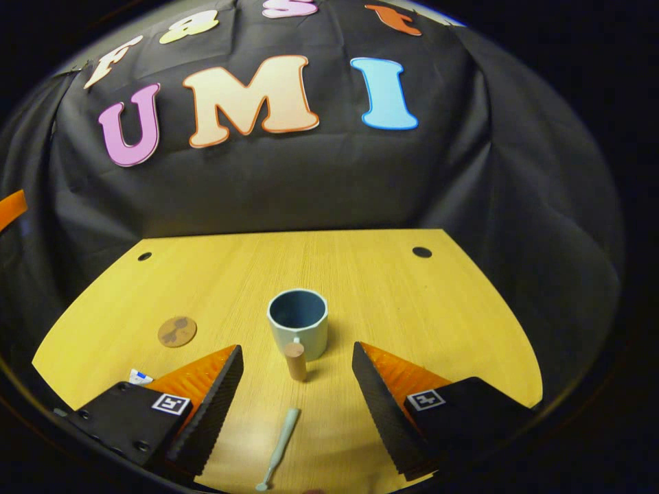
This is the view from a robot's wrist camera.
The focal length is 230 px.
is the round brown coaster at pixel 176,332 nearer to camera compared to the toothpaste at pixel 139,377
no
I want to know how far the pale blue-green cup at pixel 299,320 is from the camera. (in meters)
0.326 meters
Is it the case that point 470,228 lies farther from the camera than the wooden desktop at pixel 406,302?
yes
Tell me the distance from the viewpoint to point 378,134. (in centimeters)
53.2 centimeters
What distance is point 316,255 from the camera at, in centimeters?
55.9 centimeters
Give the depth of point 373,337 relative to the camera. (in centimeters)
33.0 centimeters
